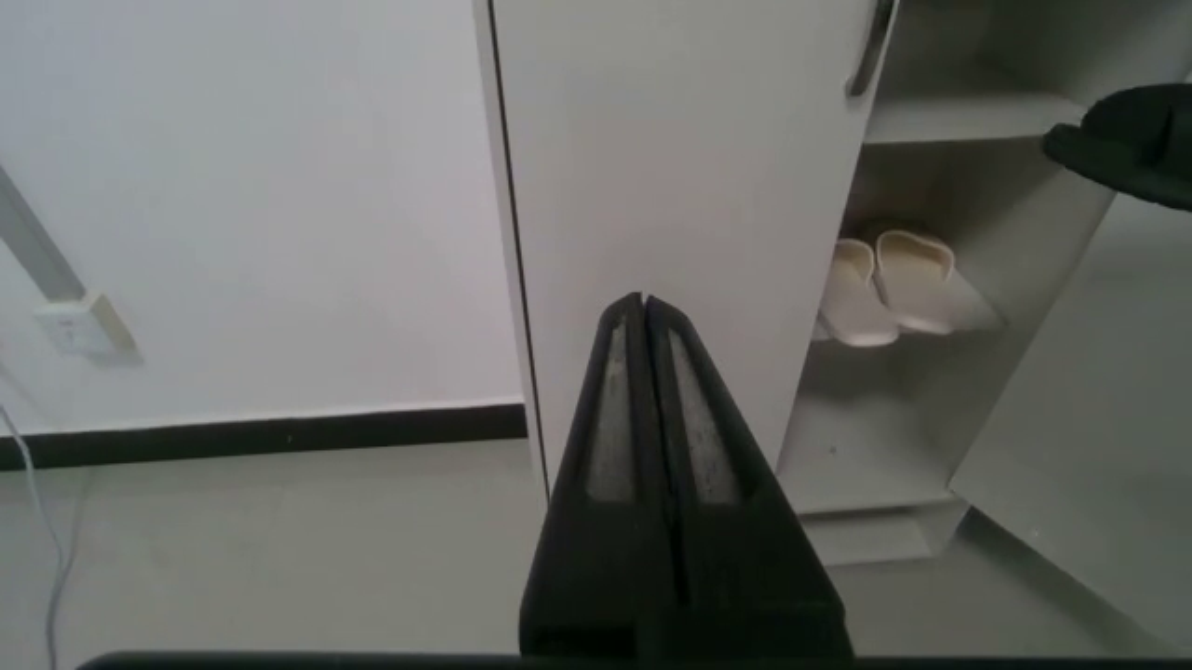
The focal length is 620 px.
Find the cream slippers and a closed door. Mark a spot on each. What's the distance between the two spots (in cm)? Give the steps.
Cream slippers: at (898, 283), depth ~ 63.4 cm
Closed door: at (671, 168), depth ~ 39.7 cm
Offset across the image ~ 27.1 cm
Depth offset = 63.4 - 39.7 = 23.7 cm
Total distance = sqrt(offset across the image**2 + depth offset**2) = sqrt(27.1**2 + 23.7**2) = 36.0 cm
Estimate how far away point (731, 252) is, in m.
0.445
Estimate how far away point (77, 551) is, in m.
0.816
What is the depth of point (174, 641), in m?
0.712
